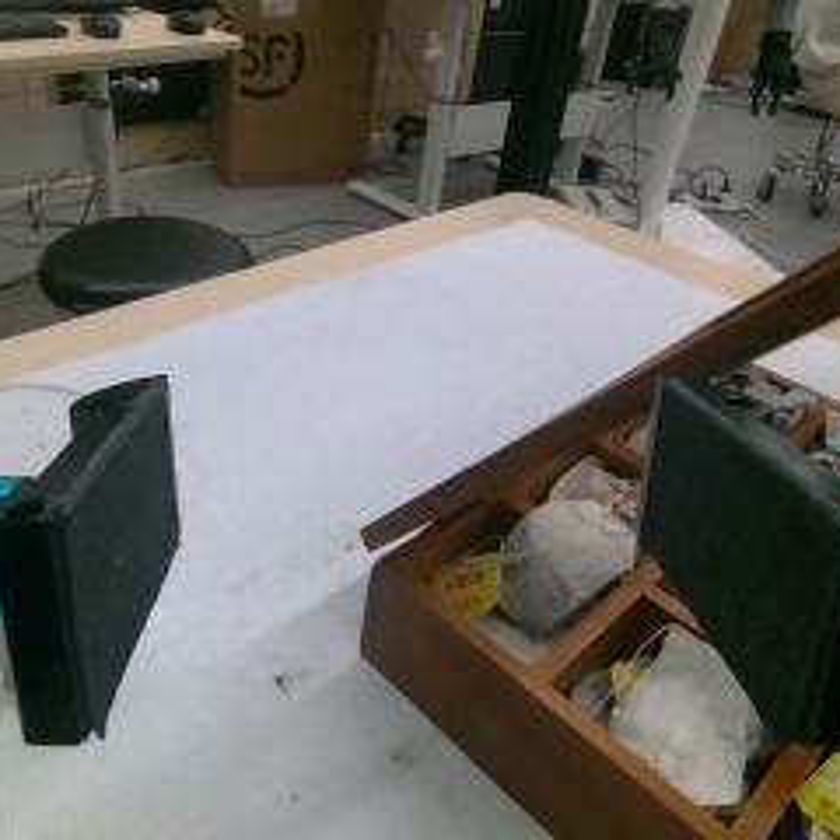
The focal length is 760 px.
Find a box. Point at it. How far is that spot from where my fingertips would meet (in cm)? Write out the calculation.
Where the fingertips would meet: pixel (411, 433), depth ~ 11.2 cm
Box: pixel (288, 85), depth ~ 251.3 cm
Ahead = object depth - fingertip depth = 251.3 - 11.2 = 240.1 cm
Right of the fingertips ~ -19.1 cm
Down from the fingertips ~ -111.1 cm
Straight-line distance = sqrt(ahead**2 + right**2 + down**2) = sqrt(240.1**2 + (-19.1)**2 + (-111.1)**2) = 265.2 cm
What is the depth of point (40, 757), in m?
0.247
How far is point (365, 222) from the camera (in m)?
2.485
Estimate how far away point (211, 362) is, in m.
0.454
